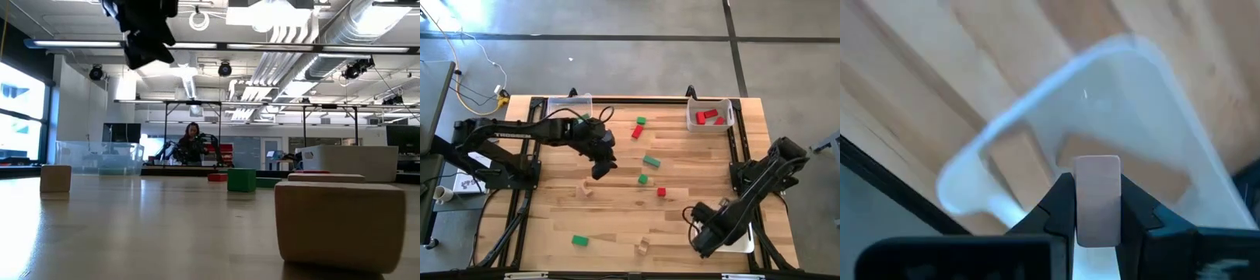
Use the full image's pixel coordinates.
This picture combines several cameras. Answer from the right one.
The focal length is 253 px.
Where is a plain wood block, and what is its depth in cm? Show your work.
Location: (1096, 197)
Opposite edges: (1096, 156), (1099, 247)
Span in pixels = √((1099 - 1096)² + (247 - 156)²) = 91 px
True span ≈ 2.9 cm
Distance from the camera = focal length · true span / span in pixels = 253 · 2.9 / 91 = 8.1 cm
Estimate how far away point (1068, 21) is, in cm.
18.5
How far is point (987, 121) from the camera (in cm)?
20.9
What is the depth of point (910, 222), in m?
0.963
